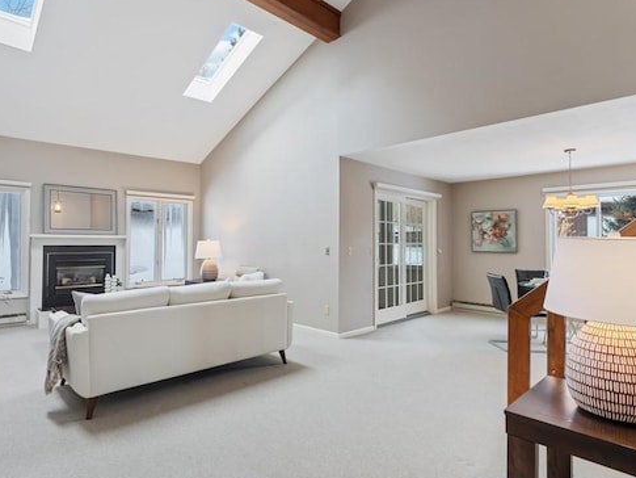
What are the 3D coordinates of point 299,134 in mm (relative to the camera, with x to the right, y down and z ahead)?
(-276, -1457, 5614)

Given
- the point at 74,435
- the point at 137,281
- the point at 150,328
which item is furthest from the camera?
the point at 137,281

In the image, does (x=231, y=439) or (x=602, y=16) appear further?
(x=602, y=16)

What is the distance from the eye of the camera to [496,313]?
6844mm

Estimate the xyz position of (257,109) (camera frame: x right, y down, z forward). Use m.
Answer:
(-0.96, -2.02, 6.24)

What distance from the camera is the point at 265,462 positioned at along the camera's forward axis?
2.16 m

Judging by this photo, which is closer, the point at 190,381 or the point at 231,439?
the point at 231,439

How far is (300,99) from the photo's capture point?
5646mm

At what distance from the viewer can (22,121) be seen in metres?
5.10

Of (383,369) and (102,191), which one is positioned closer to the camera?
(383,369)

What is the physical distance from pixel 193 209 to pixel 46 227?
2.40 m

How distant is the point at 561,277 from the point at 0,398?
12.1 ft

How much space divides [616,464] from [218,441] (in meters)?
1.92

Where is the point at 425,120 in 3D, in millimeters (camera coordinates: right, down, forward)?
(1122, -1261, 4377)

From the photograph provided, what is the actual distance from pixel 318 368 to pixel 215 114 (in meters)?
4.33

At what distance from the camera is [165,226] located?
6935 mm

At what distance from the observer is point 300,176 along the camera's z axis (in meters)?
5.55

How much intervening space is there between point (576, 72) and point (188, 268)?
20.1ft

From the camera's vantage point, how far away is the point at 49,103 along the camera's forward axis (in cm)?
499

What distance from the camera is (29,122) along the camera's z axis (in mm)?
5155

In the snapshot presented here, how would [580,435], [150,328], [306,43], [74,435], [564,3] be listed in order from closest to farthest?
1. [580,435]
2. [74,435]
3. [150,328]
4. [564,3]
5. [306,43]

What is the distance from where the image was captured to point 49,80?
4.71 metres

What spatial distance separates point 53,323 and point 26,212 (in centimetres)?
341
